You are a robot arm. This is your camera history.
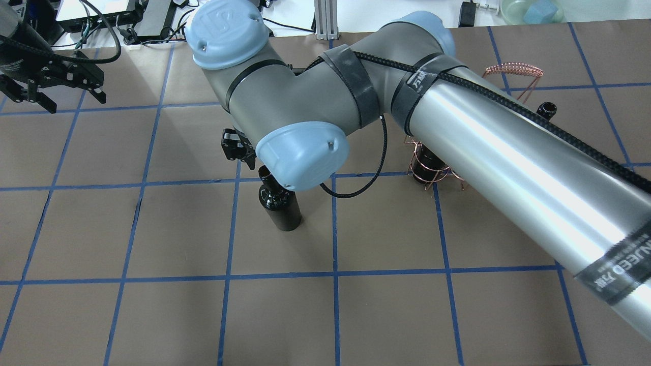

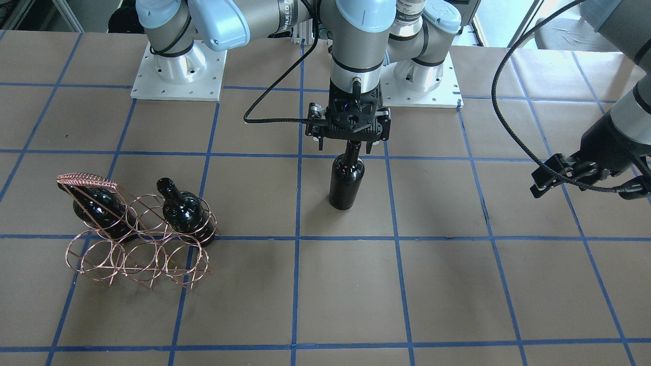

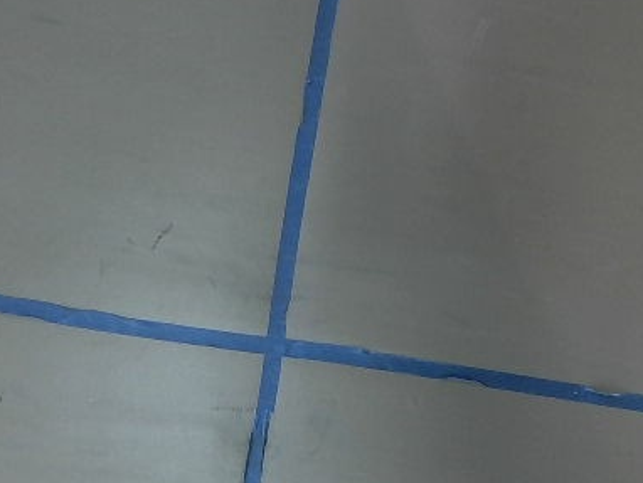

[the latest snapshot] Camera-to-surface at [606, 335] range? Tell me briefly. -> I'd say 17.0 in.
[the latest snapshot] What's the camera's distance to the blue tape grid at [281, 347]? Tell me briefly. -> Approximately 17.0 in.
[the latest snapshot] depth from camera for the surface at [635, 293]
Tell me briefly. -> Close to 16.9 in.
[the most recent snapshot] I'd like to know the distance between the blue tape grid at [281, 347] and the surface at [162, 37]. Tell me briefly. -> Around 7.0 in, point to point.
